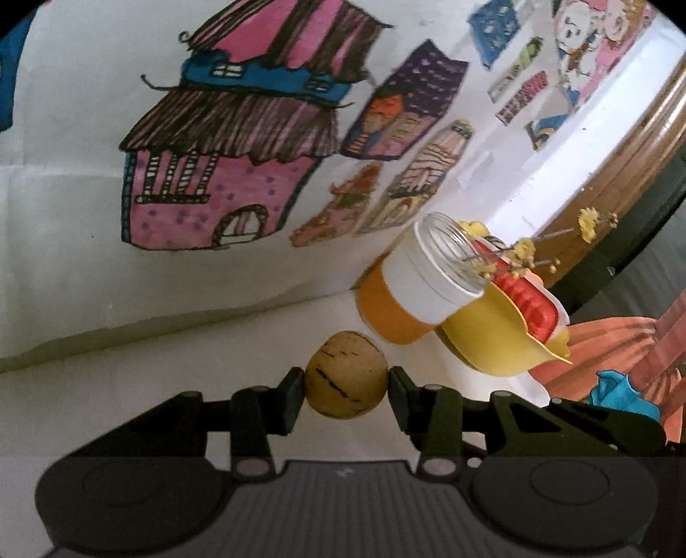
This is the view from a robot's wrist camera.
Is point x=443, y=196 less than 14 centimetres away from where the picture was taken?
no
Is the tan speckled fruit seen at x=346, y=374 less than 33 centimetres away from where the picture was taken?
yes
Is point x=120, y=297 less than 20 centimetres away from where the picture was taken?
yes
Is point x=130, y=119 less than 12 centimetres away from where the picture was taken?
yes
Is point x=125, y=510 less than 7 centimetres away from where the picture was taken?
yes
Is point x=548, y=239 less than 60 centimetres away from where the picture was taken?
yes
